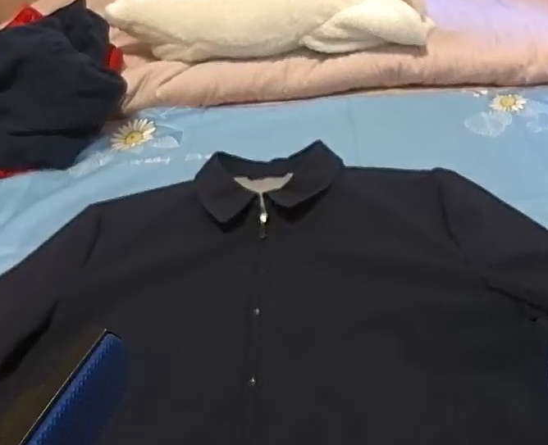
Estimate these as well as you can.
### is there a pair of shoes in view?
no, there aren't any shoes in view.

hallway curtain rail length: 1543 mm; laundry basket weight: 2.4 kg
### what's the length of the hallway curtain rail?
1543 mm

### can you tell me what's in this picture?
a dark collared jacket is laid out on a blue sheet with daisies, with a bundled dark and red cloth, pink bedding and a fluffy white item behind it.

### Of the two, the navy jacket @ (342, 364) and point (334, 209), which is closest to the camera?
navy jacket @ (342, 364)

### For this photo, is point (473, 211) or point (84, 45) closer to the camera?
point (473, 211)

